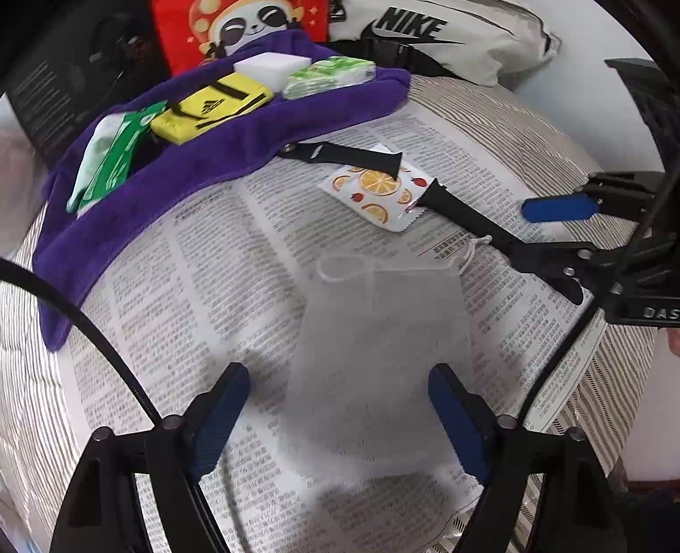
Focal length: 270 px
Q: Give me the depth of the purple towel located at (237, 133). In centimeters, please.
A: 15.3 cm
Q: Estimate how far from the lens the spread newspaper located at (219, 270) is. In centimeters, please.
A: 14.1 cm
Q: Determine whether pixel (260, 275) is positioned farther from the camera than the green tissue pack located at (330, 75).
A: no
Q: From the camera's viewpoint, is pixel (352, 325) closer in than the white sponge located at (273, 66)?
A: yes
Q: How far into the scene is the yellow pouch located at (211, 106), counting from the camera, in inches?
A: 7.7 in
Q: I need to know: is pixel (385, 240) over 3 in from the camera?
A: yes
